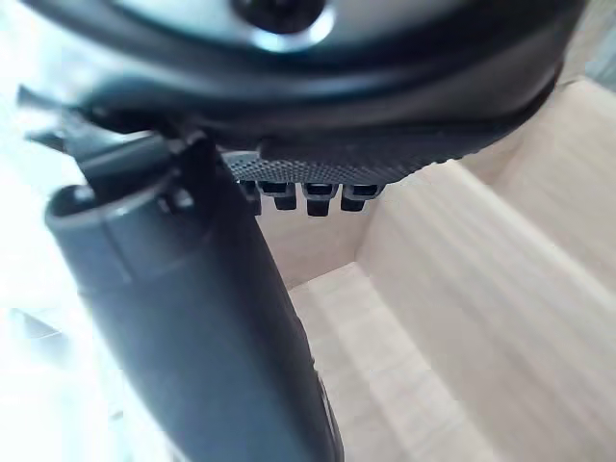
[request] I want to know how far pixel [491, 102] is from the camera. Report lengths in metres.
[reply] 0.053 m
[request] Compared with pixel [275, 313], is pixel [503, 36] farther from the camera? True or false?
[reply] false
[request] which is nearer, pixel [268, 346] or pixel [537, 237]
[reply] pixel [268, 346]
[request] Can you tell how far pixel [360, 331] is from the camera? Report lengths in metres.
[reply] 0.447 m
[request] Does the gap between the lens and pixel [167, 420] exceed 0.1 m? True or false?
[reply] false
[request] Please determine how far apart pixel [360, 331] and pixel [491, 102] are. Report lengths in metres.
[reply] 0.433 m
